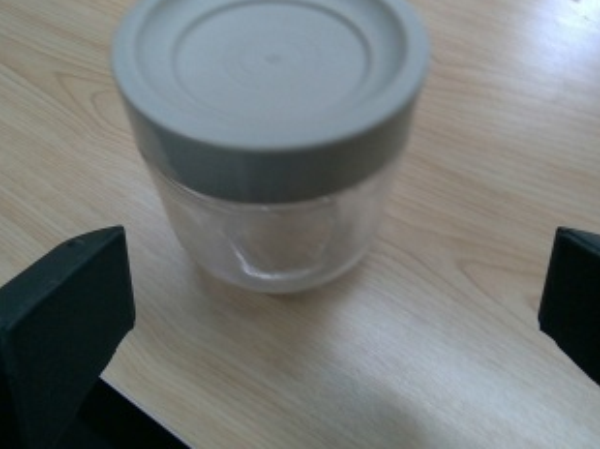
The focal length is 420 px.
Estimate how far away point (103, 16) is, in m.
0.26
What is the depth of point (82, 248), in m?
0.08
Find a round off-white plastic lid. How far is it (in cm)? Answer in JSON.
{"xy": [271, 72], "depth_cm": 10.7}
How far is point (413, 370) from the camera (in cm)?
14.5
